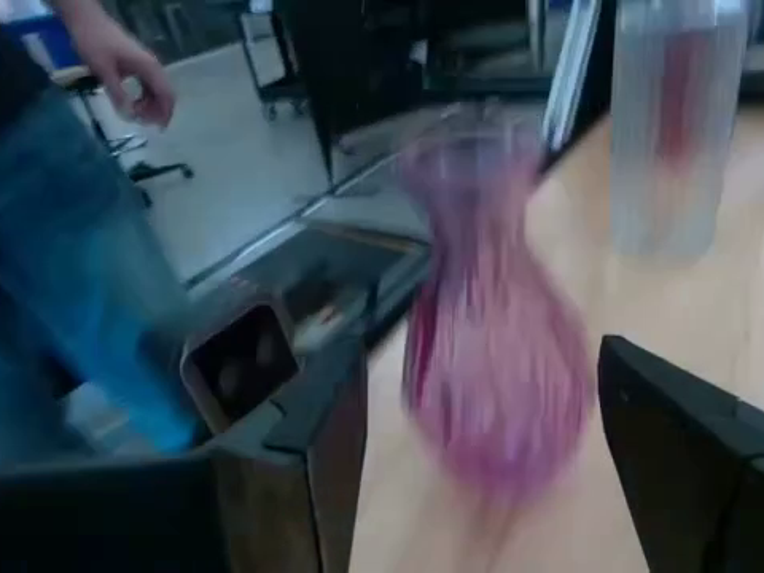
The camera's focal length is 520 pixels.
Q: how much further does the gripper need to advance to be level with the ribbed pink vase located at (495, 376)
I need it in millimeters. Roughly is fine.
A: around 26 mm
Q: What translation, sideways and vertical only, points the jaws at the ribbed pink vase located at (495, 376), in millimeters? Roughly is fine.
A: right by 7 mm; down by 17 mm
